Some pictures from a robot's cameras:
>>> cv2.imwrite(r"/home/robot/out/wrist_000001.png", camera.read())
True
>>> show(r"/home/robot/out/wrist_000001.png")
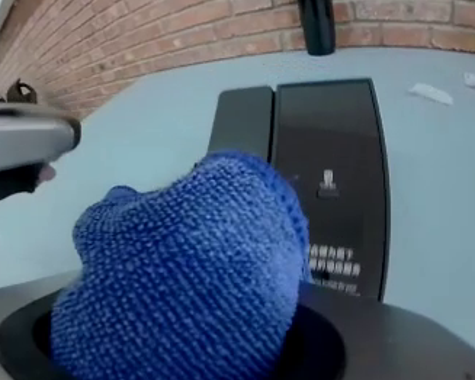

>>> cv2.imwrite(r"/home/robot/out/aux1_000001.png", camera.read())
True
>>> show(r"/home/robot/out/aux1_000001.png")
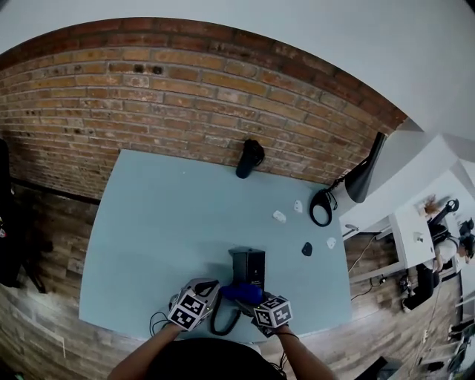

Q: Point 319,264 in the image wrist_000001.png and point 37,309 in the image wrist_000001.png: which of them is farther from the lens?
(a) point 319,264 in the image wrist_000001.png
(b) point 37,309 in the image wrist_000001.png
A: (a) point 319,264 in the image wrist_000001.png
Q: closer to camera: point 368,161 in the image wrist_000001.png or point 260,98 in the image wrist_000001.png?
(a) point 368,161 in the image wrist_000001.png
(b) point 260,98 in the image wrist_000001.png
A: (a) point 368,161 in the image wrist_000001.png
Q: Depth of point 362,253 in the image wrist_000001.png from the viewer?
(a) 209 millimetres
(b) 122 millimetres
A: (b) 122 millimetres
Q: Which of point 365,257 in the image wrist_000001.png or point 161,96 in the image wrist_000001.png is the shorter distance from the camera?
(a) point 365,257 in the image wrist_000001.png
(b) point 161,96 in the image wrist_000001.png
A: (a) point 365,257 in the image wrist_000001.png
